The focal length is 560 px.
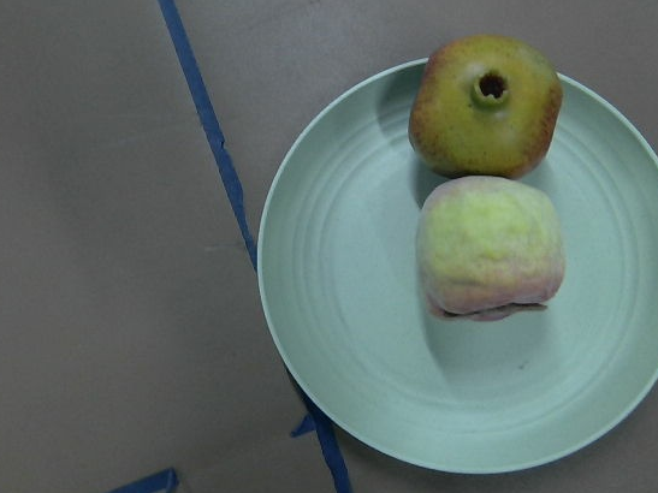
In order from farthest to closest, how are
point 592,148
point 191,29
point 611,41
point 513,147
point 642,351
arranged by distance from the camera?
point 191,29 → point 611,41 → point 592,148 → point 642,351 → point 513,147

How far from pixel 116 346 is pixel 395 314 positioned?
0.555 feet

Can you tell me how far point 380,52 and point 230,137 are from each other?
4.25 inches

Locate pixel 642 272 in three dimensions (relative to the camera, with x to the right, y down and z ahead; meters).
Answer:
(0.169, 0.014, 0.298)

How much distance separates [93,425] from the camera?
33.2cm

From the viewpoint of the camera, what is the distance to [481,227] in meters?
0.246

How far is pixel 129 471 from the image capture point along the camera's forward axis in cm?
32.6

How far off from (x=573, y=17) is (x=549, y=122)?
4.78 inches

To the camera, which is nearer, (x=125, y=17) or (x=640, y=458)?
(x=640, y=458)

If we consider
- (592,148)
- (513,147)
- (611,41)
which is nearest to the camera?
(513,147)

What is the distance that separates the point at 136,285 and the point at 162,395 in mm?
68

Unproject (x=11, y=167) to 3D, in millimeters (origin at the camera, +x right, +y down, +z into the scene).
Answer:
(-205, -51, 360)

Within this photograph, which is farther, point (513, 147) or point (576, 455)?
point (576, 455)

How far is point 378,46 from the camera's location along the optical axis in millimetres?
347

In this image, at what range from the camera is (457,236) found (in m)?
0.248

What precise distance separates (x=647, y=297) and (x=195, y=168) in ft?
0.882

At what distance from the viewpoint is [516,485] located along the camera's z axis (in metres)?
0.305

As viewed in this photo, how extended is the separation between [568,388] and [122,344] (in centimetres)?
25.7

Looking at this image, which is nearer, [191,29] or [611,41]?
[611,41]

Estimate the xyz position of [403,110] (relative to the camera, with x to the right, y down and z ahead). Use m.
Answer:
(0.043, -0.079, 0.322)

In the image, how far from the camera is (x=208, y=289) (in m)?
0.337

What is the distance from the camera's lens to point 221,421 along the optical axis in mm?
325

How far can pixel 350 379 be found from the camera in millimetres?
310
